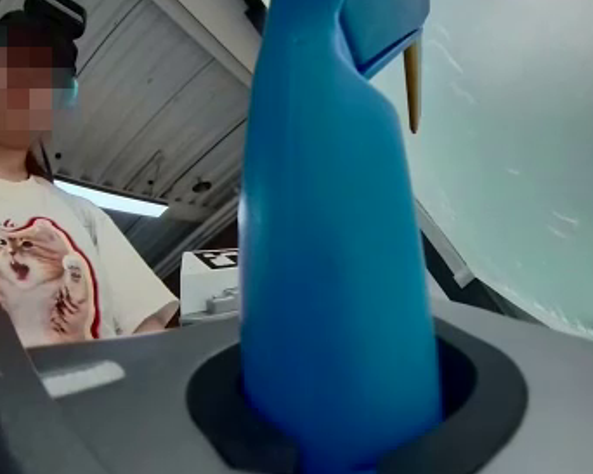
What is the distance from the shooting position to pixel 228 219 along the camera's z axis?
357.1 centimetres

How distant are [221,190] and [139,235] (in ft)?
4.128

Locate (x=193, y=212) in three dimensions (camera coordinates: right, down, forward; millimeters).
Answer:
(-1364, -278, 3535)

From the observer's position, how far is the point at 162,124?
2138 millimetres

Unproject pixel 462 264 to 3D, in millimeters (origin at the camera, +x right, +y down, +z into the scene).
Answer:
(529, 117, 766)

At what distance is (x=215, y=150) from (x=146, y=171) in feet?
2.436

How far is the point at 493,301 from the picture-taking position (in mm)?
725

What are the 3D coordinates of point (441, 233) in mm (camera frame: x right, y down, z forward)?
(473, 7, 794)

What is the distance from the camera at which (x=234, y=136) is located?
2.715 metres

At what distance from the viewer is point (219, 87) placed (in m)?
2.045

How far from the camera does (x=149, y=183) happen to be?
2.762 m

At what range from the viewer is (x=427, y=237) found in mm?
825

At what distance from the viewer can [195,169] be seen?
291.7cm

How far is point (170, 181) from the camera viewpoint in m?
2.904
